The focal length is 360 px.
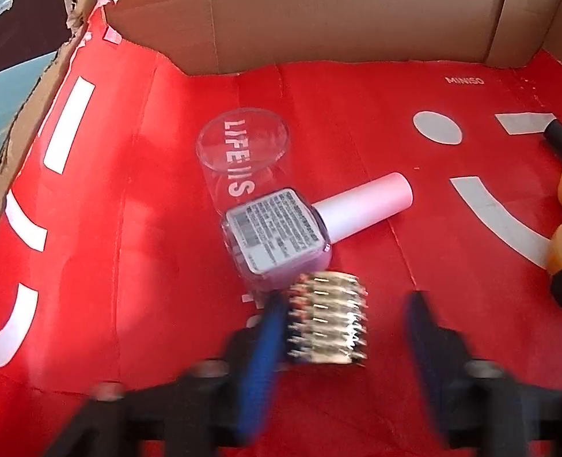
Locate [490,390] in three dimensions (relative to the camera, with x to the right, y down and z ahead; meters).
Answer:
(0.044, 0.037, 0.062)

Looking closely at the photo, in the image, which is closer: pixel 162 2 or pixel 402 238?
pixel 402 238

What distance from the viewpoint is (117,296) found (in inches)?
4.70

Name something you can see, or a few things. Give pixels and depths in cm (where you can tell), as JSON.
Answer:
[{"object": "clear cup", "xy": [244, 156]}, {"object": "red sheet", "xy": [165, 332], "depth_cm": 12.1}, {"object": "gold studded block", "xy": [329, 326], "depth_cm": 10.5}]

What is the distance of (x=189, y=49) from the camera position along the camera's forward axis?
206 mm

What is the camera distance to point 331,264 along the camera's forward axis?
13.9 cm

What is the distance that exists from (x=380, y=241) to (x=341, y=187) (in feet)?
0.11

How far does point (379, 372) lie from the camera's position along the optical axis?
115 mm

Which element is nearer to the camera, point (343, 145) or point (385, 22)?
point (343, 145)

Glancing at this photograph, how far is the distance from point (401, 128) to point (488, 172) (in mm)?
56

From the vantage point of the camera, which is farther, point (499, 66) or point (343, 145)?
point (499, 66)

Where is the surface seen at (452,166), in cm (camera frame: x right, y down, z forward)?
(9.0, -3.3, 17.1)

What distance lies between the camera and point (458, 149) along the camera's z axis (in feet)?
0.59

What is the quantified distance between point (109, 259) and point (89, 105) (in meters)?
0.08

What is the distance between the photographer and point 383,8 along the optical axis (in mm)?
199

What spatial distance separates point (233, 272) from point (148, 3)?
0.550 ft

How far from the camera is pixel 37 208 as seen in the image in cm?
11.3

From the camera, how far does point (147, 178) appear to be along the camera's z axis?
0.15 metres
